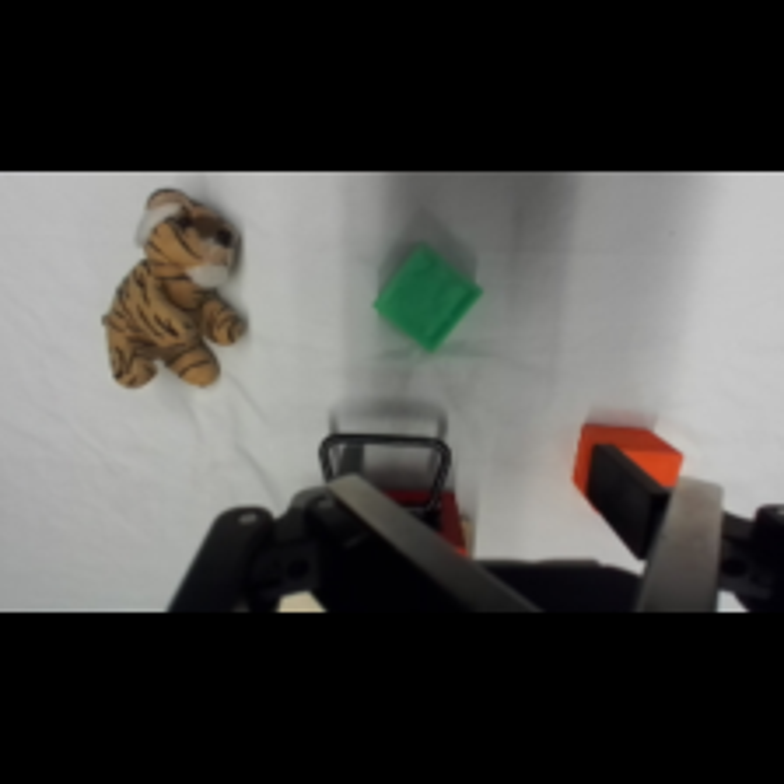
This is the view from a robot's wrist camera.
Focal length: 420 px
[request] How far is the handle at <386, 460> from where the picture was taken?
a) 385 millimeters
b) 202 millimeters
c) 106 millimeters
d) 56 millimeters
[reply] a)
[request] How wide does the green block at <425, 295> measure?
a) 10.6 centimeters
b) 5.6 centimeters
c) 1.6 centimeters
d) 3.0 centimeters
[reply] b)
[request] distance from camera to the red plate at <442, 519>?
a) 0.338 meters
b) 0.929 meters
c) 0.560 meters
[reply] a)
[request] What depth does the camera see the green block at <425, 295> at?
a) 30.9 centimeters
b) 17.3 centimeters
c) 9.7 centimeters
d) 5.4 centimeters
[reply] a)
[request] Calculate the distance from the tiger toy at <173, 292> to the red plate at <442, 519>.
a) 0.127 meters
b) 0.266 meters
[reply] b)
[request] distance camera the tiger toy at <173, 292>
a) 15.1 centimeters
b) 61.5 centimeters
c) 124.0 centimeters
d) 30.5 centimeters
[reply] d)
